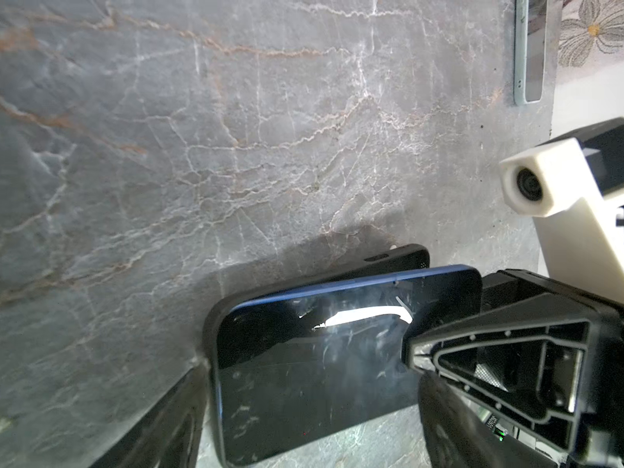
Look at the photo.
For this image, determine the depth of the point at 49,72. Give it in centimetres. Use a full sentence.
The camera sees the point at 49,72 at a depth of 7.4 centimetres.

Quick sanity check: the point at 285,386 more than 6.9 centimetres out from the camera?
yes

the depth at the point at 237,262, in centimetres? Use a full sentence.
Seen from the camera, the point at 237,262 lies at a depth of 11.4 centimetres.

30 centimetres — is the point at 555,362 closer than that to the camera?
yes

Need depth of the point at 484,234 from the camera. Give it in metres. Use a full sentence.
From the viewpoint of this photo, the point at 484,234 is 0.284 metres away.

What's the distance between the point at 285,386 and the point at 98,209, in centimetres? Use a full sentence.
The point at 98,209 lies at a distance from the point at 285,386 of about 9.4 centimetres.

